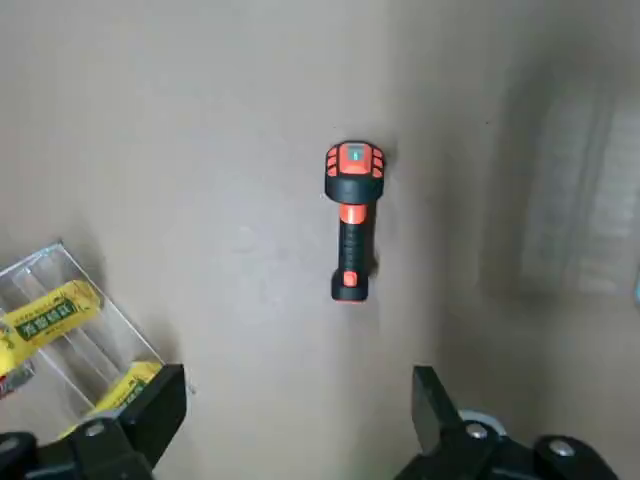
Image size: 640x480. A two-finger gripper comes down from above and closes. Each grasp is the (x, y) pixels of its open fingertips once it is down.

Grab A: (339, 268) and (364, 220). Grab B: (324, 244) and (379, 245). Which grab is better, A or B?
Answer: B

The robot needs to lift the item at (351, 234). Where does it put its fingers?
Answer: [[332, 222], [374, 224]]

